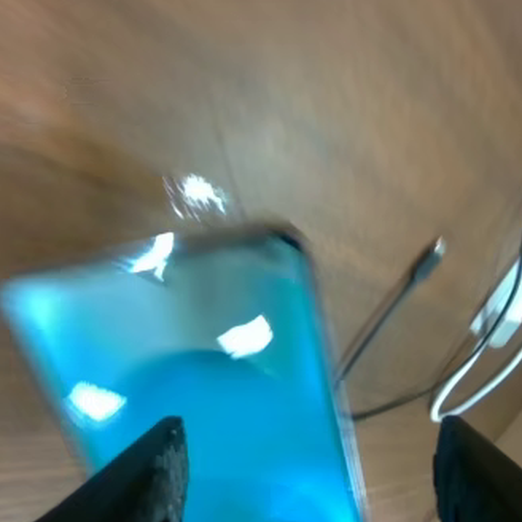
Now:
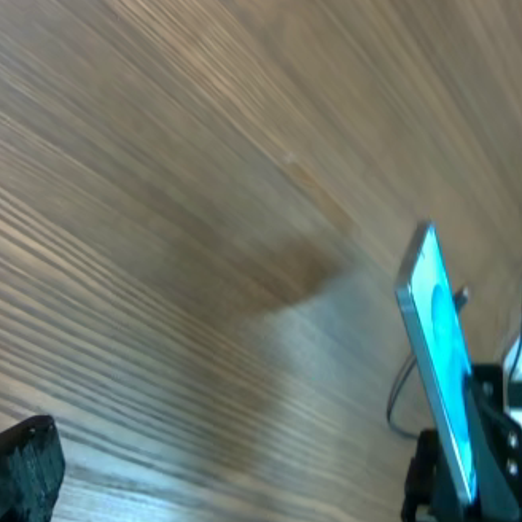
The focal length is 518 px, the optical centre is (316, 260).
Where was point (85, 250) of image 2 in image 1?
out of view
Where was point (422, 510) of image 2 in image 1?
out of view
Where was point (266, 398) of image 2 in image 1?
hidden
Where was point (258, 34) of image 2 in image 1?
out of view
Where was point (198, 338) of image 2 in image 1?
out of view
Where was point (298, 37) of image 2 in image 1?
out of view
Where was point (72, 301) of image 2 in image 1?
out of view
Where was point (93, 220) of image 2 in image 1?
out of view
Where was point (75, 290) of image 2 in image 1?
out of view
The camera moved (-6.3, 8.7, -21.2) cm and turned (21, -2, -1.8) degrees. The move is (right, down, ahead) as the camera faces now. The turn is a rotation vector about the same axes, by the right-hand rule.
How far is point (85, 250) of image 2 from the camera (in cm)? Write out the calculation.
Same point in image 1: out of view, so can't triangulate
Depth ≈ 32.1 cm
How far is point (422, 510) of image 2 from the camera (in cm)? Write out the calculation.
Same point in image 1: out of view, so can't triangulate
Depth ≈ 33.1 cm
